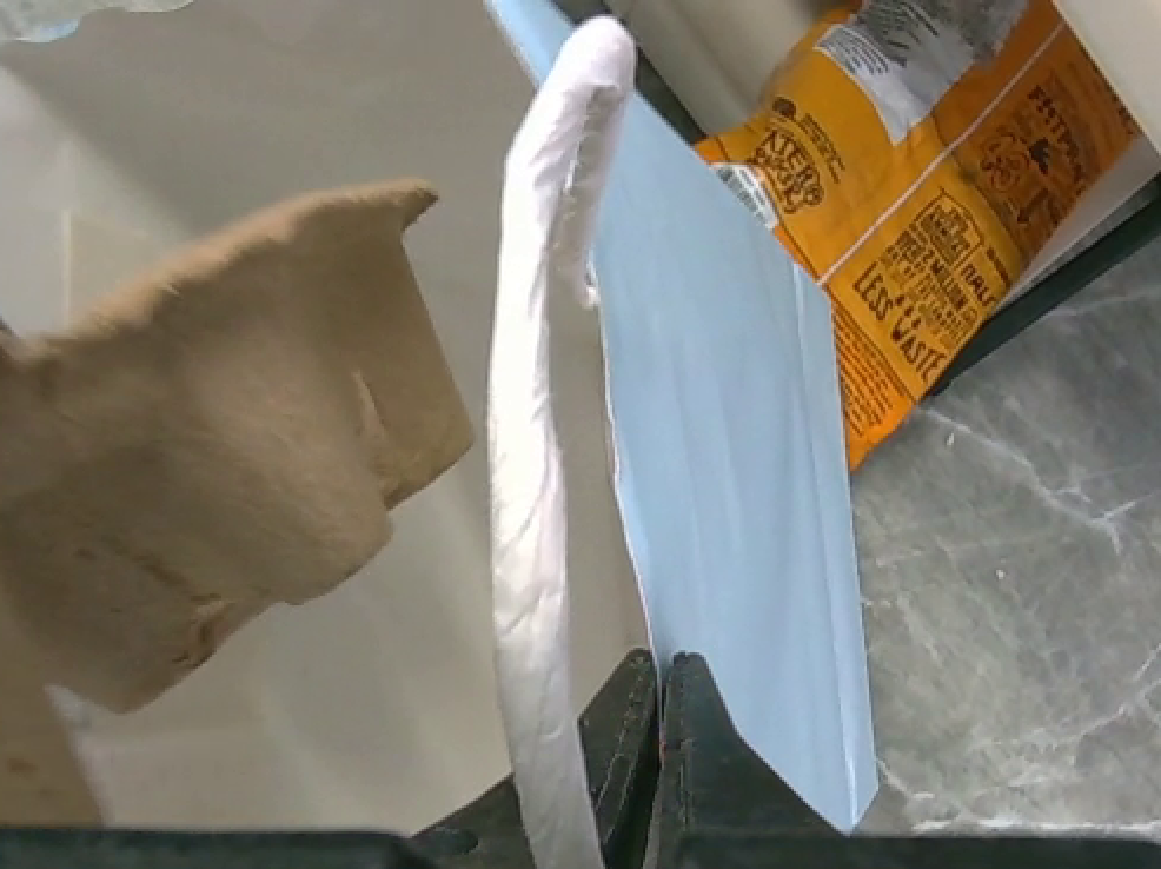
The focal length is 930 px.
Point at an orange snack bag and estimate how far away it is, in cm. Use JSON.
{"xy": [907, 163], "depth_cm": 43.1}
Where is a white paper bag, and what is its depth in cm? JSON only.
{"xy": [394, 695], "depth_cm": 30.7}
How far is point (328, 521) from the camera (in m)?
0.135
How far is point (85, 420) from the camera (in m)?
0.104
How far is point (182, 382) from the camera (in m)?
0.111
